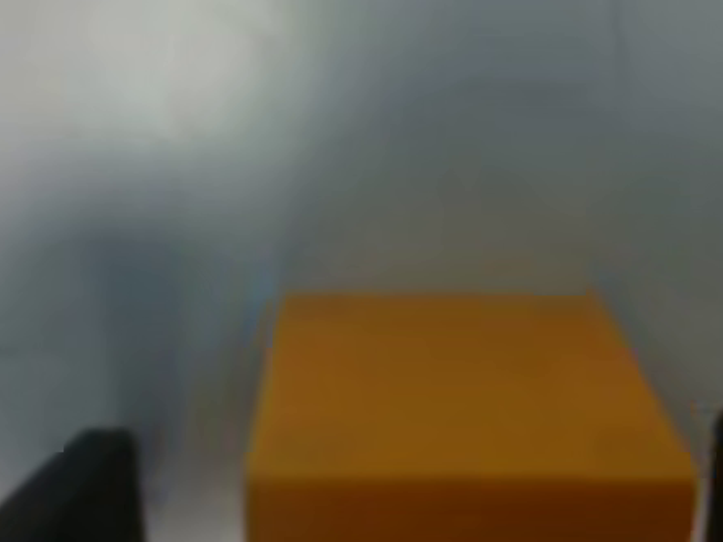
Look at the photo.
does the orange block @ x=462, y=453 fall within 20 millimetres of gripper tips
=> no
